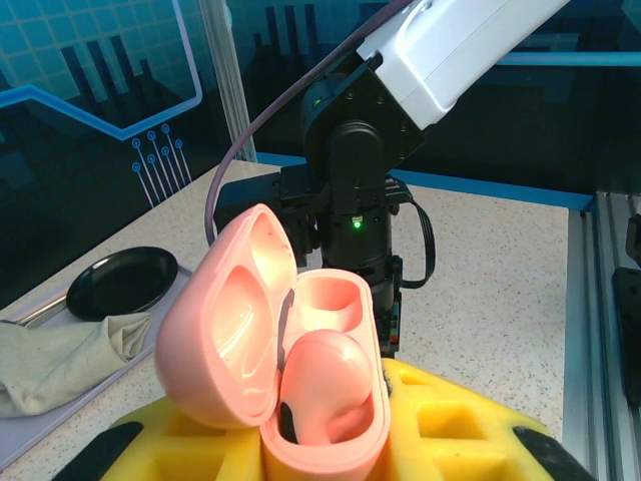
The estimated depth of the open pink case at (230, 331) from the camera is 63 mm.
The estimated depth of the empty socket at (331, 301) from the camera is 101 mm.
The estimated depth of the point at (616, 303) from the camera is 450 mm.
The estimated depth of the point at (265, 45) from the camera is 781 mm.
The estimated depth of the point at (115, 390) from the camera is 425 mm.
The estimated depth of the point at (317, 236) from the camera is 297 mm.
